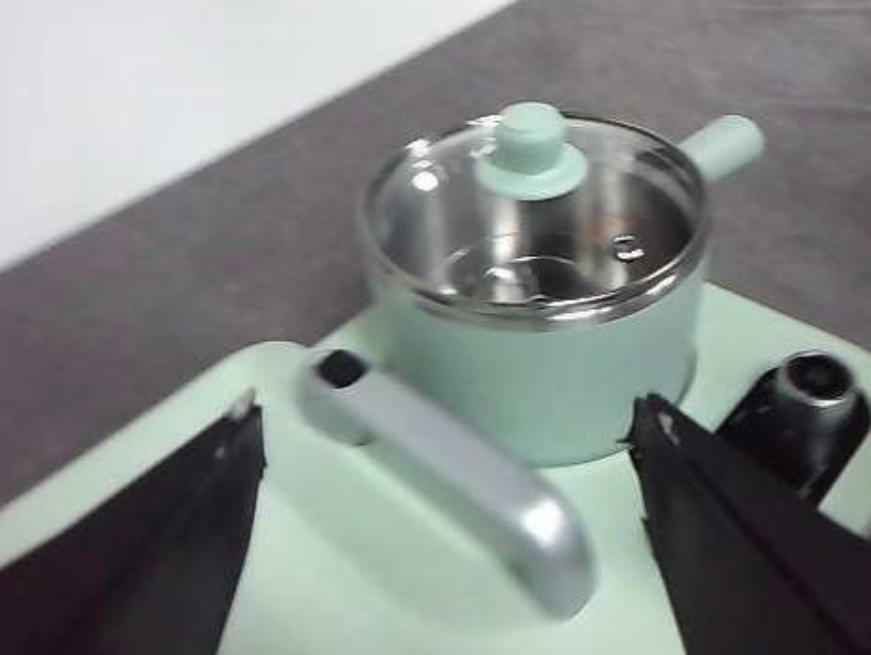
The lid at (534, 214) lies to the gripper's right.
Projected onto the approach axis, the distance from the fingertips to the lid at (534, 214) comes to 0.249 meters.
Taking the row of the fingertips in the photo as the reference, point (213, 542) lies below it.
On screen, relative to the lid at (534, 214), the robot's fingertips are lower.
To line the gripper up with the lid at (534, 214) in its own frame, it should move 0.036 meters to the right and 0.059 meters down.
